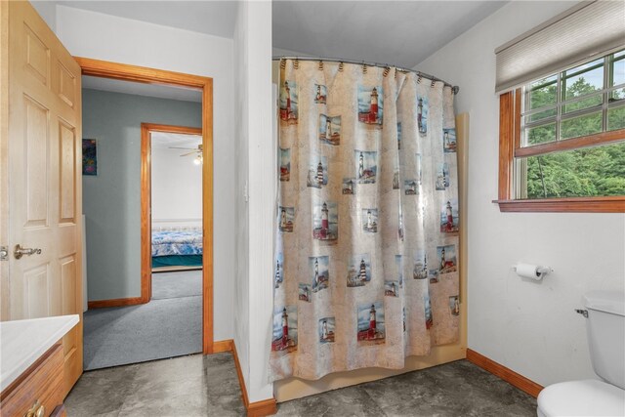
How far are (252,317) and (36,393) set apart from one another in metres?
1.01

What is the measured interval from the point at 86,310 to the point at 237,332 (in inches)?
88.2

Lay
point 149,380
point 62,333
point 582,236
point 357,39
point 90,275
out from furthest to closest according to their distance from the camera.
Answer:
point 90,275
point 357,39
point 149,380
point 582,236
point 62,333

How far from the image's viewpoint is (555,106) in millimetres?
1851

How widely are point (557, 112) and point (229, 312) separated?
2.71m

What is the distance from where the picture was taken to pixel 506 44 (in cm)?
201

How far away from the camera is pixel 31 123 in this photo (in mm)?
1521

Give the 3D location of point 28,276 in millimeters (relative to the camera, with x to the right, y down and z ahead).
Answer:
(-1404, 338, 1503)

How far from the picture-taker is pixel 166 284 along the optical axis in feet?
14.9

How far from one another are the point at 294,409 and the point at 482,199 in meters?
1.89

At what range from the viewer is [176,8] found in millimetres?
2137

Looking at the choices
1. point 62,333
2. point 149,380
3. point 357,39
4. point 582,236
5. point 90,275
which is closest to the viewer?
point 62,333

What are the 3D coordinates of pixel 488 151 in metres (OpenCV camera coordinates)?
(1.27, -0.41, 2.18)

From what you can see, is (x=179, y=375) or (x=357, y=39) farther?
(x=357, y=39)

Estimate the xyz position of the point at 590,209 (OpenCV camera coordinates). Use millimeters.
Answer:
(1471, 5, 1608)

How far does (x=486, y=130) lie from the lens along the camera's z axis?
220 centimetres

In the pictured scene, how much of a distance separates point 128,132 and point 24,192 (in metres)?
2.46

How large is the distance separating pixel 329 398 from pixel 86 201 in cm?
338

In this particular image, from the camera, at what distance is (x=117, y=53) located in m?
2.29

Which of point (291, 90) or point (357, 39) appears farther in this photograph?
point (357, 39)

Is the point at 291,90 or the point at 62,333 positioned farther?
the point at 291,90

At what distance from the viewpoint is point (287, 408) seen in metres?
1.74

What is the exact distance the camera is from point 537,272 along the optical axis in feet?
5.95
